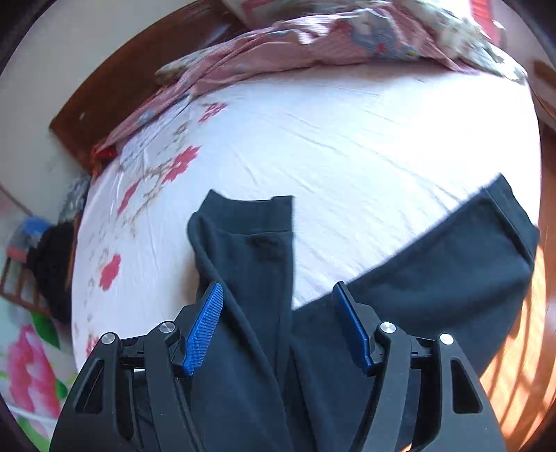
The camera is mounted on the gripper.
How far away from the viewer does the spot at [246, 103] sit?
A. 0.254m
B. 0.463m

B

Tell me the distance from the viewpoint to the spot at [360, 360].
A. 0.109m
B. 0.041m
C. 0.067m
D. 0.025m

C

Tell me the distance from the viewpoint to the spot at [235, 340].
A. 0.304m
B. 0.178m
C. 0.520m
D. 0.104m

B

Tell me the depth offset from the spot at [394, 151] to the spot at [360, 86].
A. 0.299m
B. 0.168m
C. 0.094m

C

Work out how far the spot at [235, 340] is from the spot at [360, 360].
A. 0.141m
B. 0.070m
C. 0.035m

A

